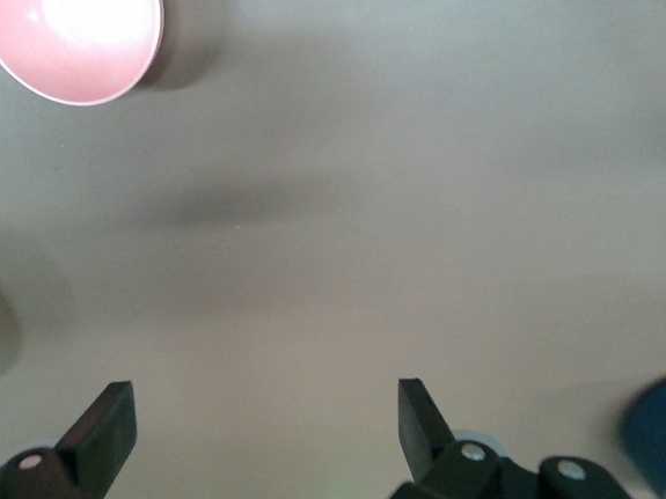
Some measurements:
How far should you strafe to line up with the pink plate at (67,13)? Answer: 17.0 centimetres to the left.
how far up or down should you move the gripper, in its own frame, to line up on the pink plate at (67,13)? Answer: 20.3 centimetres up.
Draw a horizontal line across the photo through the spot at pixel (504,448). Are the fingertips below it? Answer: No.
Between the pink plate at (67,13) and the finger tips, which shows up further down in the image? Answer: The finger tips.
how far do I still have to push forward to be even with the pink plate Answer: Approximately 21.6 centimetres.
